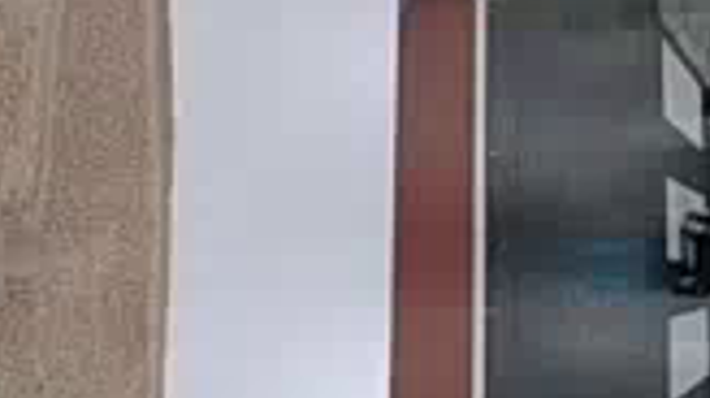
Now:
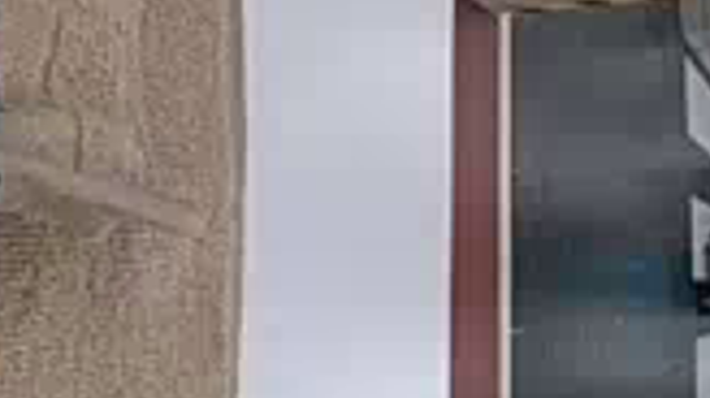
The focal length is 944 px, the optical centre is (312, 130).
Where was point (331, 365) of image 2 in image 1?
[264, 354]
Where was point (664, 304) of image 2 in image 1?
[638, 285]
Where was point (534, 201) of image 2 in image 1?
[508, 183]
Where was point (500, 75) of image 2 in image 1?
[475, 58]
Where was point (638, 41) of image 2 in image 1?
[615, 23]
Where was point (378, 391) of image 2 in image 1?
[315, 378]
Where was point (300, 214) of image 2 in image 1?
[233, 208]
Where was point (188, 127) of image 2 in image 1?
[111, 128]
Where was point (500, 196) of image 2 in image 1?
[474, 179]
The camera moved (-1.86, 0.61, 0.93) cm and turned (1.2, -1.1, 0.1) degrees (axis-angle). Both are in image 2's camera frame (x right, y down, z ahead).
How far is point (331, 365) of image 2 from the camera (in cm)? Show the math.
In image 1: (264, 354)
Lens distortion: small
Without the rotation = (264, 354) rotated by (-1.2, 1.1, -0.1) degrees = (282, 375)
Disparity in x = 282 - 331 = -49 px
Pixels from centre = 282 - 312 = -30 px
Depth = (focal length * move right - pixels from centre * move ahead) / disparity = (944 * (-1.86) - (-30) * 0.93) / (-49) = (-1755.84 - (-27.9)) / (-49) = -1727.94 / (-49) = 35.3 cm
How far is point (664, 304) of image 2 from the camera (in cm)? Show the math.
In image 1: (638, 285)
Lens distortion: small
Without the rotation = (638, 285) rotated by (-1.2, 1.1, -0.1) degrees = (660, 306)
Disparity in x = 660 - 664 = -4 px, too small to triangulate
Estimated depth ≈ 526.9 cm
